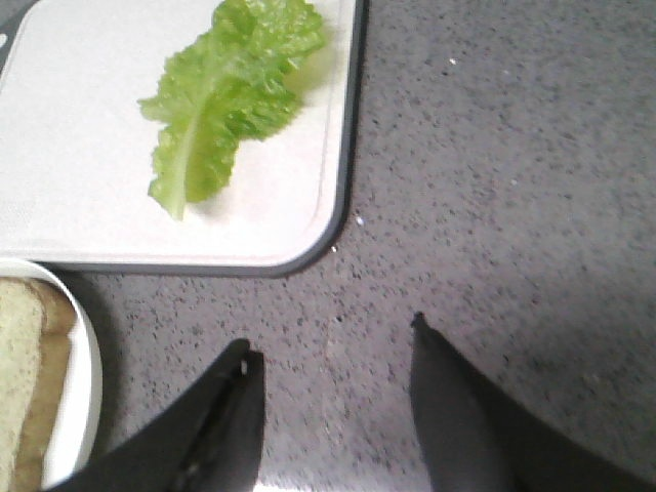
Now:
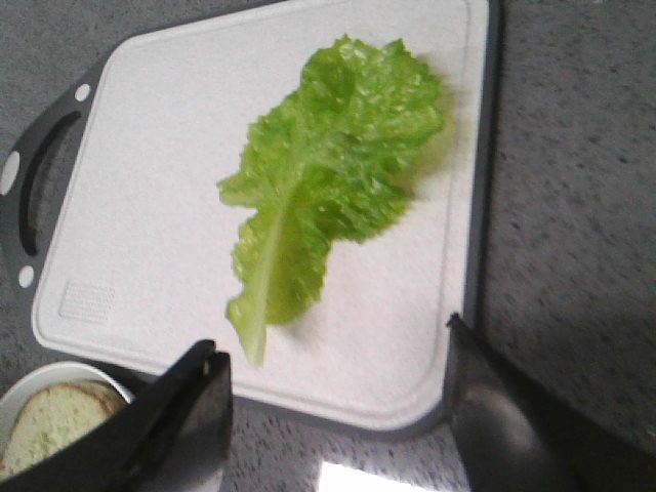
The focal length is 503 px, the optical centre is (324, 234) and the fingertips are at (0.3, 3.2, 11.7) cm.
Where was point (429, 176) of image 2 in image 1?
[314, 90]
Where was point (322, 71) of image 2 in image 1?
[230, 12]
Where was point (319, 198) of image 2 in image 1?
[228, 108]
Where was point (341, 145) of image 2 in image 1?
[247, 59]
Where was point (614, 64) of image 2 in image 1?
[441, 13]
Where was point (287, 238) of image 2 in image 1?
[201, 138]
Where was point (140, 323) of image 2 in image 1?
[63, 224]
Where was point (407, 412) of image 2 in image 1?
[297, 249]
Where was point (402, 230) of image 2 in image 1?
[294, 128]
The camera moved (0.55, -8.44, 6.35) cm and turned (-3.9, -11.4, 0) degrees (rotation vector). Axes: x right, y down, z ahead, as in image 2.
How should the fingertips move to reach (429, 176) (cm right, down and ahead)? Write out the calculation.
In image 1: (314, 90)
Lens distortion: small
With the camera's turn undone = (314, 90) rotated by (3.9, 11.4, 0) degrees = (416, 49)
Shift in y = 49 − 176 = -127 px
Pixels from centre = 49 − 234 = -185 px
Depth = (focal length × move down − pixels from centre × move ahead) ÷ shift = (503 × (-8.44) − (-185) × 6.35) ÷ (-127) = (-4245.32 − (-1174.75)) ÷ (-127) = -3070.57 ÷ (-127) = 24.2 cm
Right of the camera = (x − centre x) × depth ÷ focal length = (429 − 324) × 24.2 ÷ 503 = 5.1 cm
Down from the camera = (y − centre y) × depth ÷ focal length = (176 − 234) × 24.2 ÷ 503 = -2.8 cm
From the fingertips = (right, down, depth) − fingertips = (5.1, -2.8, 24.2) − (0.3, 3.2, 11.7) = (4.8, -6.0, 12.5) cm
Would closing now pinch that exact spot? no
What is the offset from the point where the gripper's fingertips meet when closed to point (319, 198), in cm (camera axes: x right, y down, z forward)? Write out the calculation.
In image 1: (228, 108)
Lens distortion: small
With the camera's turn undone = (228, 108) rotated by (3.9, 11.4, 0) degrees = (328, 73)
Shift in y = 73 − 198 = -125 px
Pixels from centre = 73 − 234 = -161 px
Depth = (focal length × move down − pixels from centre × move ahead) ÷ shift = (503 × (-8.44) − (-161) × 6.35) ÷ (-125) = (-4245.32 − (-1022.35)) ÷ (-125) = -3222.97 ÷ (-125) = 25.8 cm
Right of the camera = (x − centre x) × depth ÷ focal length = (319 − 324) × 25.8 ÷ 503 = -0.3 cm
Down from the camera = (y − centre y) × depth ÷ focal length = (198 − 234) × 25.8 ÷ 503 = -1.8 cm
From the fingertips = (right, down, depth) − fingertips = (-0.3, -1.8, 25.8) − (0.3, 3.2, 11.7) = (-0.6, -5.0, 14.1) cm
Would closing now pinch that exact spot? no
